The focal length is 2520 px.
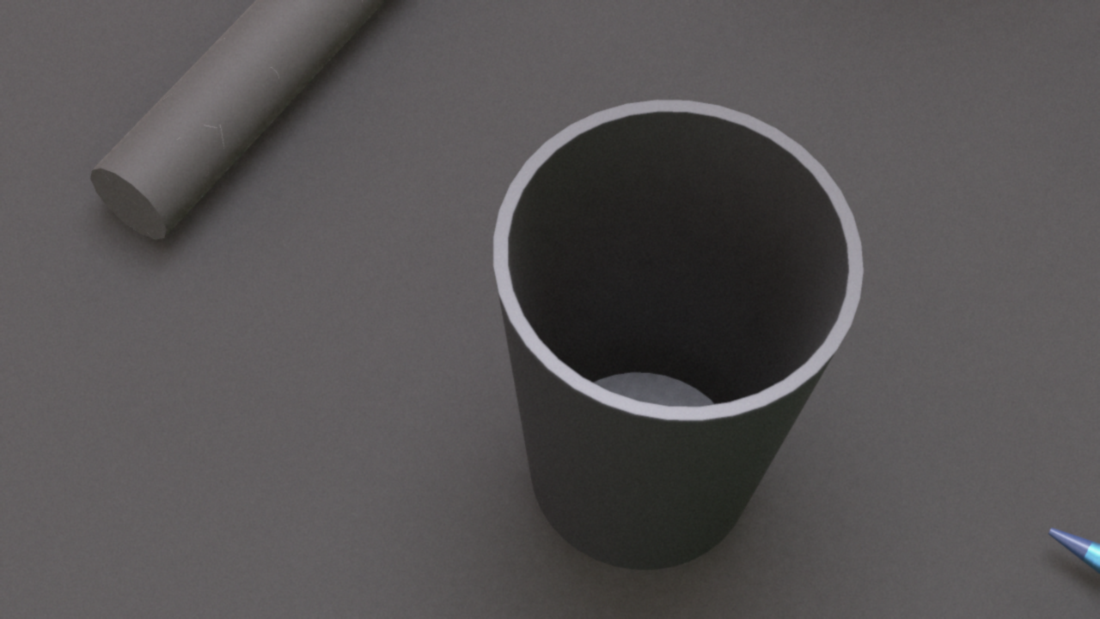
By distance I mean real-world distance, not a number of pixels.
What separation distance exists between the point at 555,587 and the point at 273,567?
0.224 ft

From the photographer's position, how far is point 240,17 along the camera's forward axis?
66.5cm

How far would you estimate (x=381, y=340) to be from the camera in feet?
2.106

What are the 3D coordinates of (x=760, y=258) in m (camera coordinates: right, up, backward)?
(0.049, 0.012, -0.581)

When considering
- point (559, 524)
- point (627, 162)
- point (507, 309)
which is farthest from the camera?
point (559, 524)

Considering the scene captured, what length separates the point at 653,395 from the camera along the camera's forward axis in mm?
633

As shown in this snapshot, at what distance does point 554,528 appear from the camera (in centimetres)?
61.8

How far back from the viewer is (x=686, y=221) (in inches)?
23.03

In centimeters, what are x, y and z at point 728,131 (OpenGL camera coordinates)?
(3.9, 3.9, -55.6)

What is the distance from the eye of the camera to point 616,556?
0.607 m

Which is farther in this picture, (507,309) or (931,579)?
(931,579)

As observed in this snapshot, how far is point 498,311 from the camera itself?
64.8 centimetres

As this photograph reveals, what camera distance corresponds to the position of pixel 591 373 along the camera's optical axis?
0.630 metres

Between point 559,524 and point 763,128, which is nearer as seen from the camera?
point 763,128

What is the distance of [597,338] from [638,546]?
0.054m

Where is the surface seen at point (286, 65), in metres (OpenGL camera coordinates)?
(-0.068, 0.063, -0.656)

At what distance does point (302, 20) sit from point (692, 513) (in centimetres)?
17.7

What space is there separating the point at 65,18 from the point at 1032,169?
0.264 meters

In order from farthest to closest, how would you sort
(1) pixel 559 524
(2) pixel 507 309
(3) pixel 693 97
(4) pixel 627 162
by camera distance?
1. (3) pixel 693 97
2. (1) pixel 559 524
3. (4) pixel 627 162
4. (2) pixel 507 309

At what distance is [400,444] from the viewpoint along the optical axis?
24.72 inches

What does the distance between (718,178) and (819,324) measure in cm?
4.1

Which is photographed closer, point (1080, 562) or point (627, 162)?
point (627, 162)

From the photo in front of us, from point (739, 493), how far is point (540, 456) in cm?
4.6
